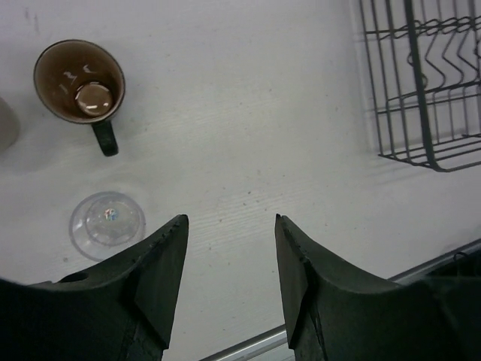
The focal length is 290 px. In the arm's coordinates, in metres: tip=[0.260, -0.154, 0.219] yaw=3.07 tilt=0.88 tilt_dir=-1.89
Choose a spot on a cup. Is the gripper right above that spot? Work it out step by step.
Cup: at (79, 80)
Going straight down, the gripper lands at: (183, 202)
Offset right in the image ~ -0.109 m
Offset up in the image ~ 0.127 m
Image right, in the arm's axes = (cos(yaw), sin(yaw)) = (cos(3.07), sin(3.07)) = (-0.997, 0.072)
Image up, in the arm's axes = (-sin(yaw), cos(yaw)) = (-0.072, -0.997)
Move = offset right * image right + offset up * image up = -0.109 * (-0.997, 0.072) + 0.127 * (-0.072, -0.997) = (0.100, -0.134) m
Target = tip + move = (0.260, -0.154) + (0.100, -0.134) = (0.360, -0.288) m
Length of the move = sqrt(0.100**2 + (-0.134)**2) = 0.167 m
Lined up (within 0.02 m)? 0.167 >= 0.02, so no
